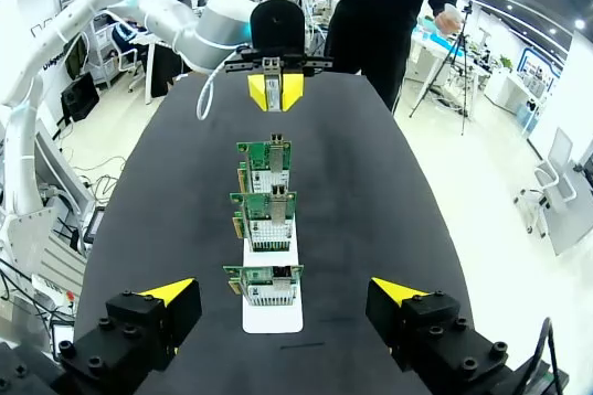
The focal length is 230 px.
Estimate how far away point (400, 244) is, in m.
0.351
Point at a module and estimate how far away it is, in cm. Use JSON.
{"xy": [264, 170], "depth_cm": 29.5}
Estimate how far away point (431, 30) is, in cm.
212.7
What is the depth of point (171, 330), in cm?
7.2
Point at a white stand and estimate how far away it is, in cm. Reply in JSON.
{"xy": [262, 319], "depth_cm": 28.1}
